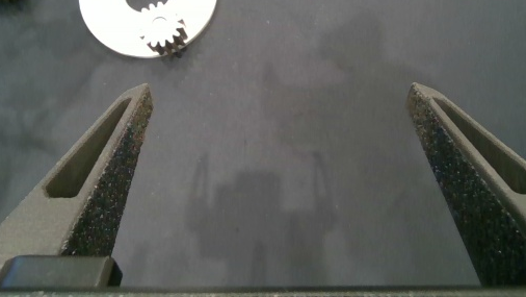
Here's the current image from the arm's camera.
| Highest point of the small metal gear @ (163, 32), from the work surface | 3 centimetres |
